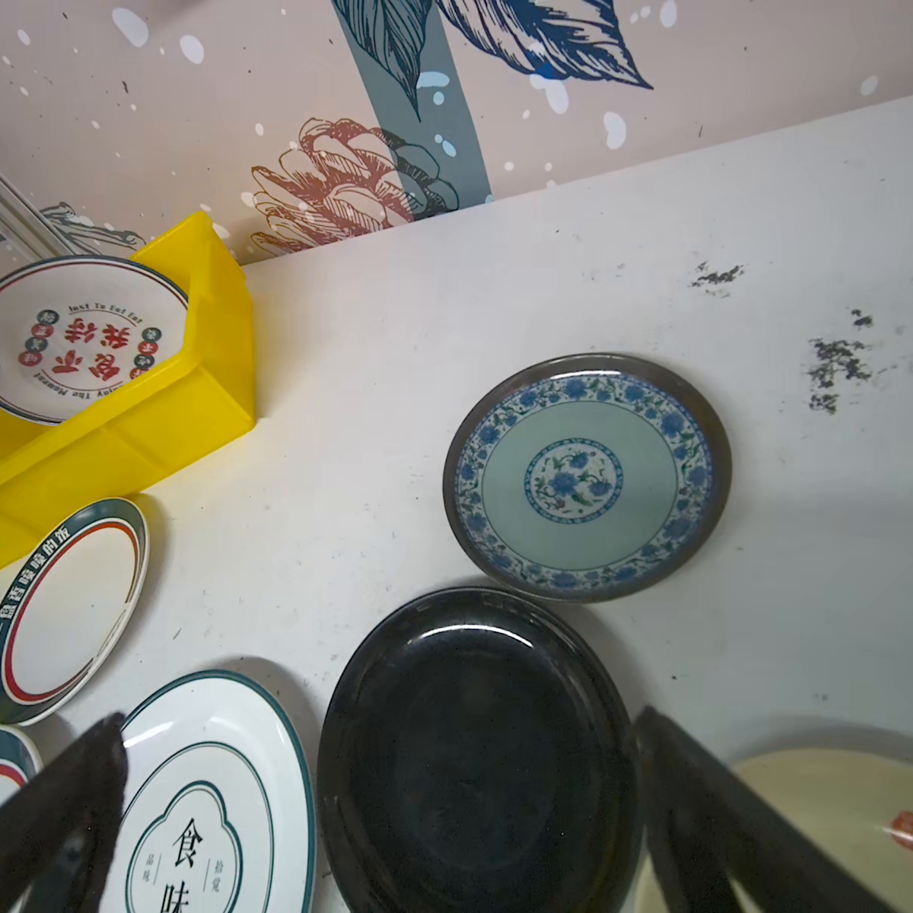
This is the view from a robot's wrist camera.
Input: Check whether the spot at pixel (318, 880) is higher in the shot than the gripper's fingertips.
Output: no
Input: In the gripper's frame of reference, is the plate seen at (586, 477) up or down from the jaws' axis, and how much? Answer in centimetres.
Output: down: 5.7 cm
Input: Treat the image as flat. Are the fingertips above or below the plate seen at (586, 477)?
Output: below
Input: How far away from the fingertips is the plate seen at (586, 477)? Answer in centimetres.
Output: 23.5 cm
